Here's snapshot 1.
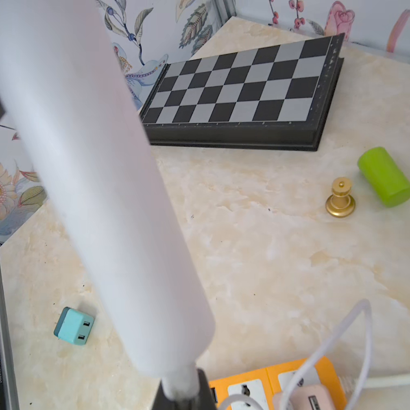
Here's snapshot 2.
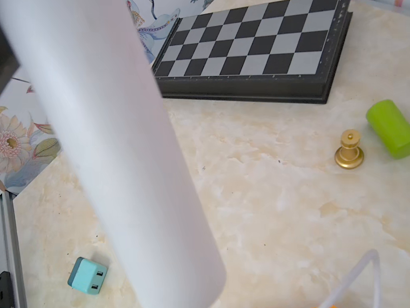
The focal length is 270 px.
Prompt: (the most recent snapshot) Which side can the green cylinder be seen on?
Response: right

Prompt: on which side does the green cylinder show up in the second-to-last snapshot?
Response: right

